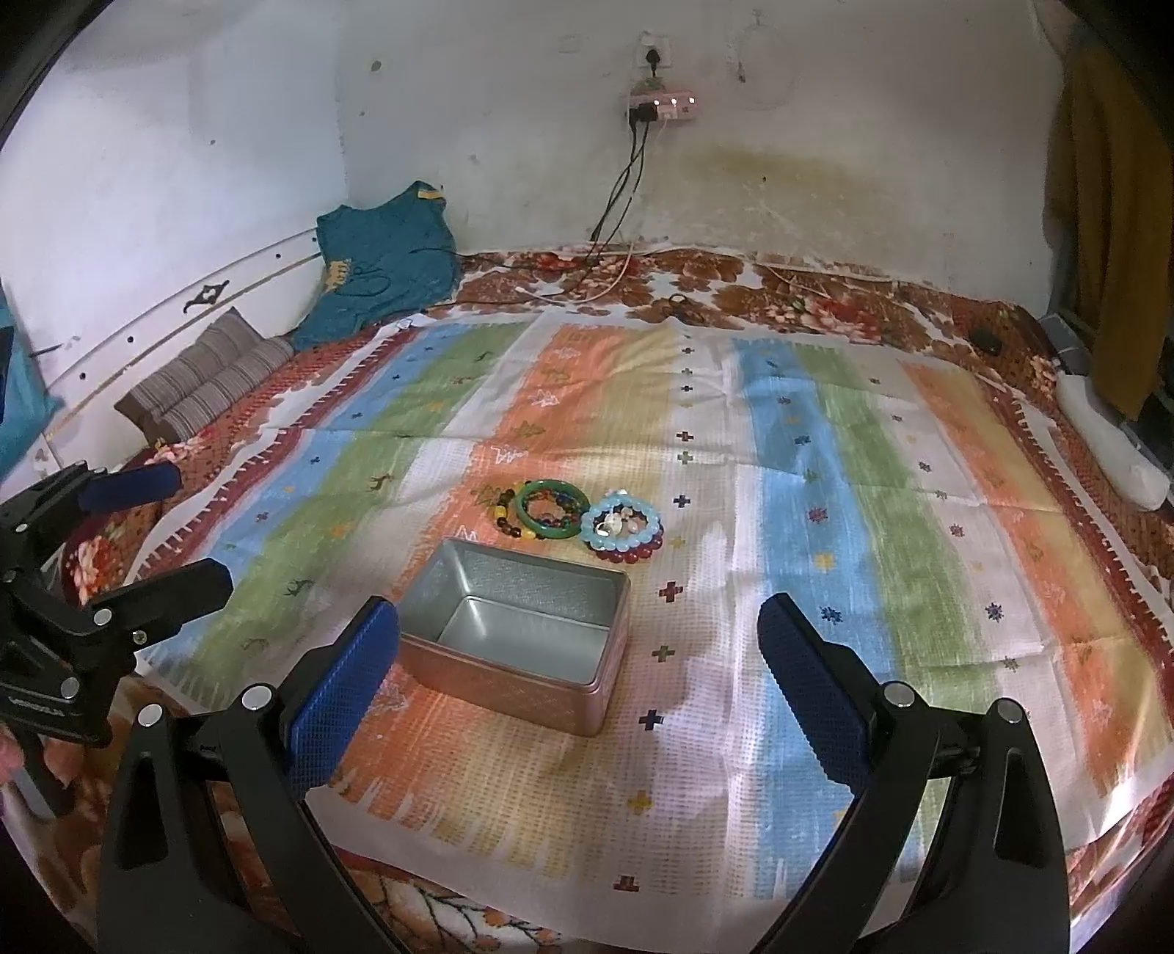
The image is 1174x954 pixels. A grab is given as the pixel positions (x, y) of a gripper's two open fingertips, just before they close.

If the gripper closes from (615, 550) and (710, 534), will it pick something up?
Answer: No

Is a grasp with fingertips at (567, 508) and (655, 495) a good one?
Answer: No

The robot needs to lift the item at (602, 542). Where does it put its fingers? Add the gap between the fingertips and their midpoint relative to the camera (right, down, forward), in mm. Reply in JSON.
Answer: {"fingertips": [[570, 532], [668, 524]], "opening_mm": 90, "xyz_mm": [30, 44, 408]}

